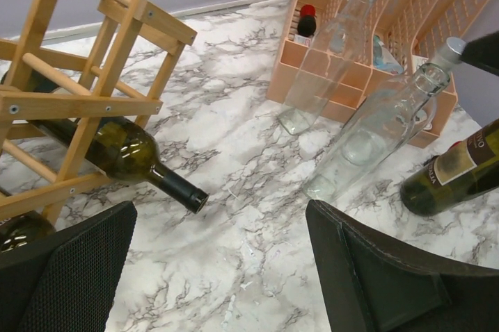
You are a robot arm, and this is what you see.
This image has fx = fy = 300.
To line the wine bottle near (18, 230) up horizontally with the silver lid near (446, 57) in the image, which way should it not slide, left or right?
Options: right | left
left
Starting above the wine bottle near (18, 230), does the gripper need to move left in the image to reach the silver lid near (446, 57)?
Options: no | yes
no
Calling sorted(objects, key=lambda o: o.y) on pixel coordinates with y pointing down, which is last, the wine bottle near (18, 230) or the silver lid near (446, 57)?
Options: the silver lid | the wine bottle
the wine bottle
